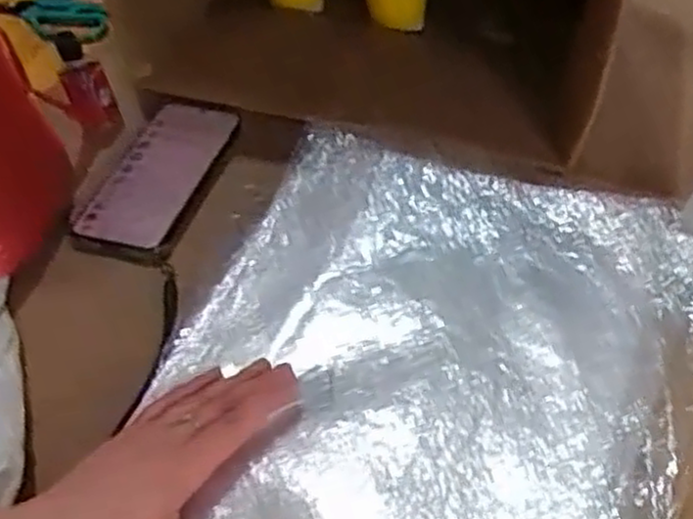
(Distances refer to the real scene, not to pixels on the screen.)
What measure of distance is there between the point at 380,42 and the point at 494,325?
36.9 centimetres

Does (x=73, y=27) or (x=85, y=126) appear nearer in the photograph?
(x=85, y=126)

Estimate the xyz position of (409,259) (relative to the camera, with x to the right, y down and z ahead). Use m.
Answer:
(0.051, 0.001, 0.592)

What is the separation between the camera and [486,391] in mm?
513

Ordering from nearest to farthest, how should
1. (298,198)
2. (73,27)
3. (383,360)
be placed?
1. (383,360)
2. (298,198)
3. (73,27)

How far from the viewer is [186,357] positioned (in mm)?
551

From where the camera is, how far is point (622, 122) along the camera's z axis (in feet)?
2.23

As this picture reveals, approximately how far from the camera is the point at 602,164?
0.67 meters

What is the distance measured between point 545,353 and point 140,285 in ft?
1.03

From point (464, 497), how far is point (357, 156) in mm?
291

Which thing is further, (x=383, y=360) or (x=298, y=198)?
(x=298, y=198)

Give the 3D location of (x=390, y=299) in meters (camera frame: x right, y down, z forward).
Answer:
(0.035, 0.030, 0.571)

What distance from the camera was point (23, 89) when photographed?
0.61 metres

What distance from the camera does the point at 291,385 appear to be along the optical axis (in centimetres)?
52.7

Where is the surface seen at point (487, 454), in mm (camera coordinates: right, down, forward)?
(93, 128, 484)

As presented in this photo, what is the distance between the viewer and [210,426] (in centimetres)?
49.2

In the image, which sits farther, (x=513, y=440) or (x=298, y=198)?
(x=298, y=198)

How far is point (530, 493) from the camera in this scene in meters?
0.46

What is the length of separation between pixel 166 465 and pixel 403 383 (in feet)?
0.51

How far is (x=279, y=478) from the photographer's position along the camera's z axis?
1.586 ft

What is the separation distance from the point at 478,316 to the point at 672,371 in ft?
0.48

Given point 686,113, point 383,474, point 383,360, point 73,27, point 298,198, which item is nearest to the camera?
point 383,474

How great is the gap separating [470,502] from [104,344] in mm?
304
